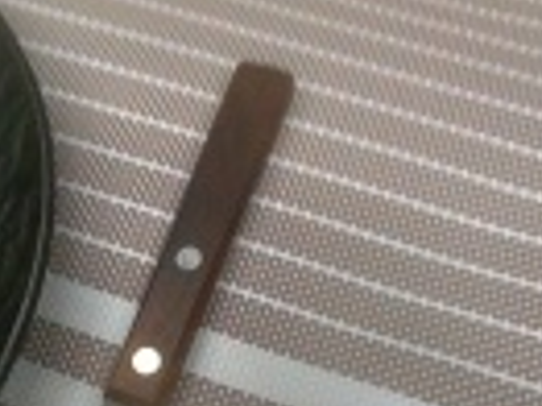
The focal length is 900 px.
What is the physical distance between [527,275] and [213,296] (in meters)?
0.07

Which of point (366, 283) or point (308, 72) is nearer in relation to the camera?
point (366, 283)

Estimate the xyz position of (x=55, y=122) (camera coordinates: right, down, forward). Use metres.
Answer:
(-0.058, -0.022, 0.237)

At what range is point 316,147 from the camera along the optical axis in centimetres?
23.9

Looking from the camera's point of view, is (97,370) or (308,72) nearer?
(97,370)

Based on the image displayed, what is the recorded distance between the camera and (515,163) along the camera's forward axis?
0.24 meters

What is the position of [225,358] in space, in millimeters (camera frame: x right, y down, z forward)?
(-11, 36, 207)

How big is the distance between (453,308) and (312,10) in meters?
0.10

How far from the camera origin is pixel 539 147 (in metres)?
0.24

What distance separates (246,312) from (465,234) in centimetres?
5.8

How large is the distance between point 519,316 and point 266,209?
64 millimetres

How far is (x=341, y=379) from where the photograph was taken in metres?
0.21

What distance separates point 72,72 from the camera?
24.6 centimetres

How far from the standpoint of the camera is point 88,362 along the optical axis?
0.665 feet

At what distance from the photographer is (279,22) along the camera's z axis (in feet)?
0.86

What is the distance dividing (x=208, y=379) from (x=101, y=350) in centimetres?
2.6

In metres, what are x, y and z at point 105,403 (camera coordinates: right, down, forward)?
(-0.037, 0.044, 0.193)

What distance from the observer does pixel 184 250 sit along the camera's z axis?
210 millimetres

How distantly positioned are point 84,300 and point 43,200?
2.8 cm

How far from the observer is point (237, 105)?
0.23 meters
